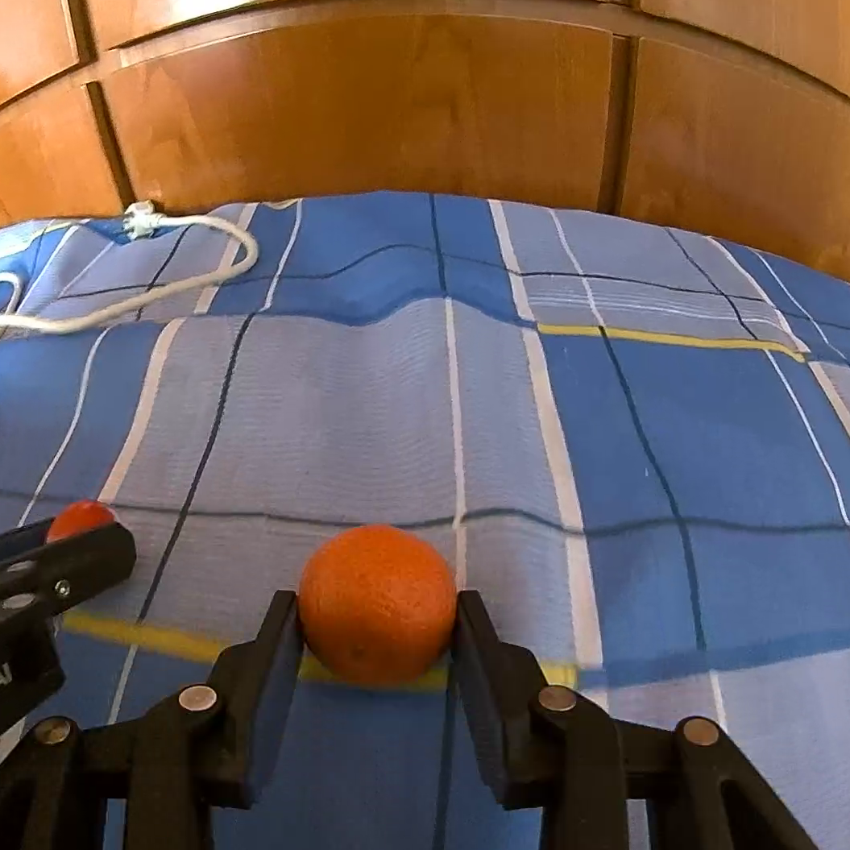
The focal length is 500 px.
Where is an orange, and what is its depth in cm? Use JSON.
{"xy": [375, 598], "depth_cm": 10.3}
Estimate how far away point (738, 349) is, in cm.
19.6
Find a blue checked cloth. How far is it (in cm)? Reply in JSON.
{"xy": [706, 478], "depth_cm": 15.2}
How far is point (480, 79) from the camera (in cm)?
25.3
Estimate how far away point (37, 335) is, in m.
0.222
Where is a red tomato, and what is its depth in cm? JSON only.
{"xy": [74, 518], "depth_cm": 14.0}
